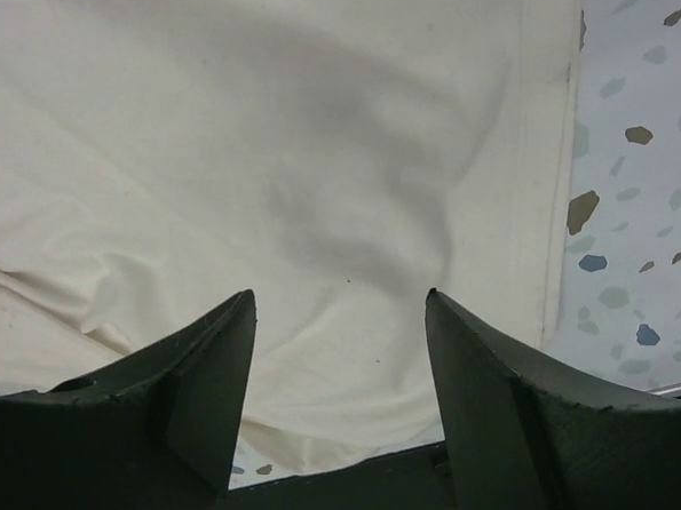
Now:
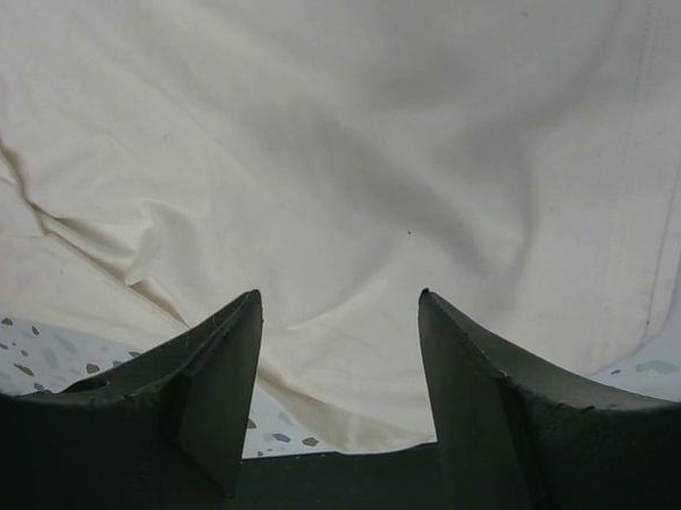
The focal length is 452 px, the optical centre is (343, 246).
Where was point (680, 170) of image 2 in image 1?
[553, 210]
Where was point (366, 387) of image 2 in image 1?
[317, 409]
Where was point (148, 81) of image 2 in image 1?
[111, 147]
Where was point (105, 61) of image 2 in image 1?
[70, 130]
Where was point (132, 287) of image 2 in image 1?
[87, 335]
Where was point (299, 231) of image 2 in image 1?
[252, 273]
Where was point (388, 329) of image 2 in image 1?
[335, 354]
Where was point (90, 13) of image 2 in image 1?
[58, 89]
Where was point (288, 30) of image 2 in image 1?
[241, 106]
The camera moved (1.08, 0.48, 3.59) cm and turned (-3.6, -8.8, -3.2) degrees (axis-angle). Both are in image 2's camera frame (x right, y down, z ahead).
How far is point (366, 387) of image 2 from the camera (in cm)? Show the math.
Same point in image 1: (317, 409)
Lens distortion: small
With the camera's turn undone = (317, 409) rotated by (3.6, 8.8, 3.2) degrees = (378, 378)
Shift in x = 378 - 366 = 12 px
Pixels from centre = 378 - 343 = 35 px
Depth = (focal length * move right - pixels from centre * move ahead) / shift = (452 * 1.08 - 35 * 3.59) / 12 = (488.16 - 125.65) / 12 = 362.51 / 12 = 30.2 cm
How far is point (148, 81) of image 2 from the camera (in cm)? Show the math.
Same point in image 1: (111, 147)
Lens distortion: small
With the camera's turn undone = (111, 147) rotated by (3.6, 8.8, 3.2) degrees = (196, 114)
Shift in x = 196 - 148 = 48 px
Pixels from centre = 196 - 343 = -147 px
Depth = (focal length * move right - pixels from centre * move ahead) / shift = (452 * 1.08 - (-147) * 3.59) / 48 = (488.16 - (-527.73)) / 48 = 1015.89 / 48 = 21.2 cm
